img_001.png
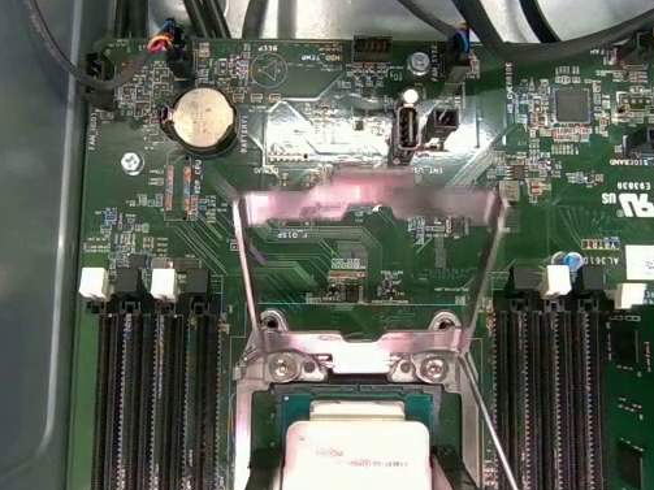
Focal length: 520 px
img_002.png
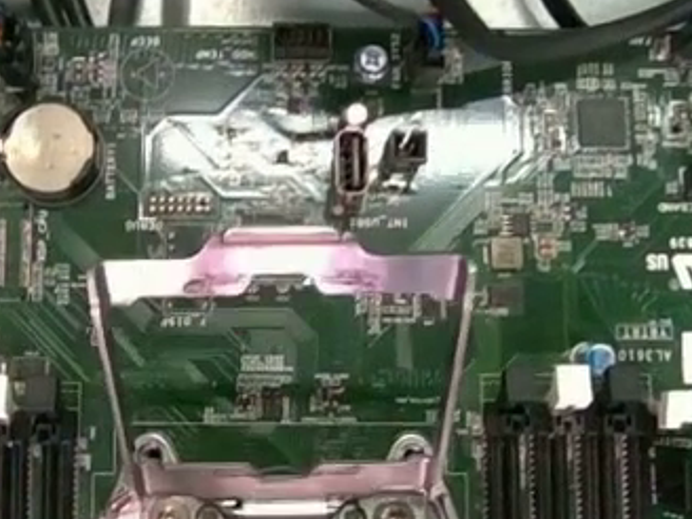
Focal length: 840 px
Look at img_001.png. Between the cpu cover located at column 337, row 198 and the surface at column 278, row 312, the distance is 4.2cm.
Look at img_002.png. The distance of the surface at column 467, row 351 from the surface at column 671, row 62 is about 8.2cm.
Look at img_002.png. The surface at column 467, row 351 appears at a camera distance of 18.4cm.
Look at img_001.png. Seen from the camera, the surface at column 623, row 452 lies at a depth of 14.6cm.
